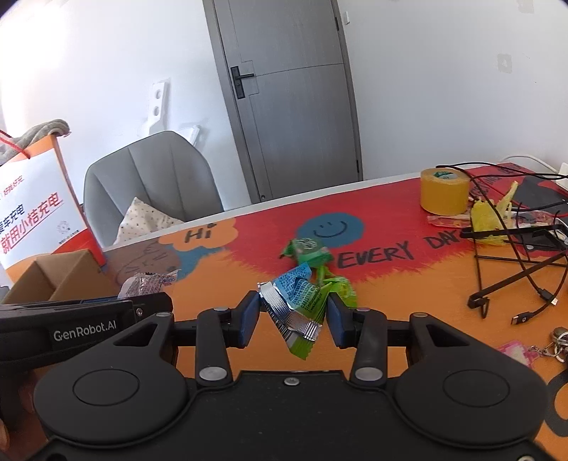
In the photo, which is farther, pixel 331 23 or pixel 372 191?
pixel 331 23

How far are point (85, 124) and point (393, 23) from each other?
2.118m

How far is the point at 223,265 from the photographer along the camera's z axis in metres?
0.344

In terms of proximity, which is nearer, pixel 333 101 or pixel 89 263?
pixel 89 263

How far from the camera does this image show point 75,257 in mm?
244

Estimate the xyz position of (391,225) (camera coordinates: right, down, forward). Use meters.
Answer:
(0.137, -0.011, 0.349)

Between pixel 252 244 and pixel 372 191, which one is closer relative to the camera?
pixel 252 244

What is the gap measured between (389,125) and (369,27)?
0.574 meters

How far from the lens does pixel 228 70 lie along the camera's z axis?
57.82 inches

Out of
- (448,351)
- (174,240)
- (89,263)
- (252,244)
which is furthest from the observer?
(174,240)

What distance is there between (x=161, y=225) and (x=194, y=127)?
41.78 inches

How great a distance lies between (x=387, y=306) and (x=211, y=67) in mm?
1788

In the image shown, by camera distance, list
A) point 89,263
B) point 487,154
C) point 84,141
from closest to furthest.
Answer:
point 89,263 → point 487,154 → point 84,141

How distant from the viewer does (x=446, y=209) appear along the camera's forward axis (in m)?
0.330

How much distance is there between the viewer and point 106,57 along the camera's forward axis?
1.223 m

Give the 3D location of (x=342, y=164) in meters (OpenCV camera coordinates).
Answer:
(0.382, -0.516, 1.914)

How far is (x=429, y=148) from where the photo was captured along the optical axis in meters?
0.951

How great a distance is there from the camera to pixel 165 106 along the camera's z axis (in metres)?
1.513

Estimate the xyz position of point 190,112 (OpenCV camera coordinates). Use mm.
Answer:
(-685, -827, 1578)

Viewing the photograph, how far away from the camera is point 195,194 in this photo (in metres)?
0.868

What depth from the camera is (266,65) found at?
148.6 cm

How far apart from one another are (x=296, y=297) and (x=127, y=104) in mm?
2001
